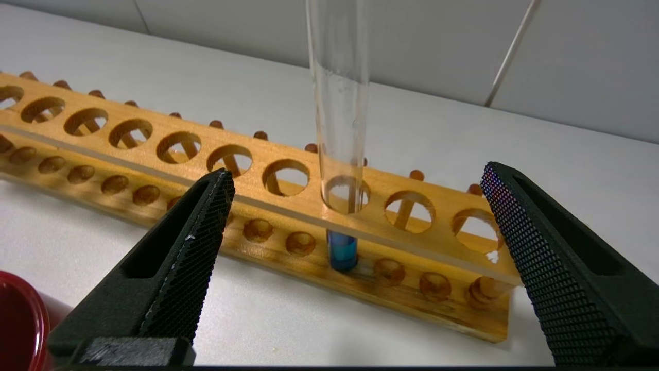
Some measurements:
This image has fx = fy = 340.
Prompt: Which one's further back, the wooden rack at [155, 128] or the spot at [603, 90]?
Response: the spot at [603, 90]

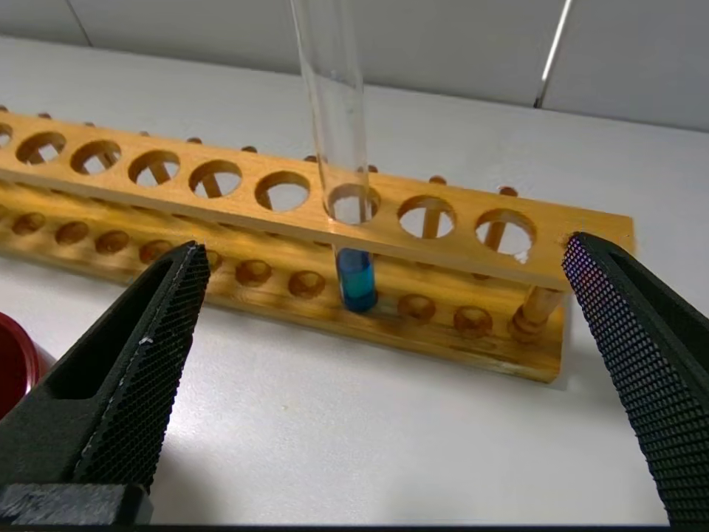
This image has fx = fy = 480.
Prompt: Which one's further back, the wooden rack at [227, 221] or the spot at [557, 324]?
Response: the spot at [557, 324]

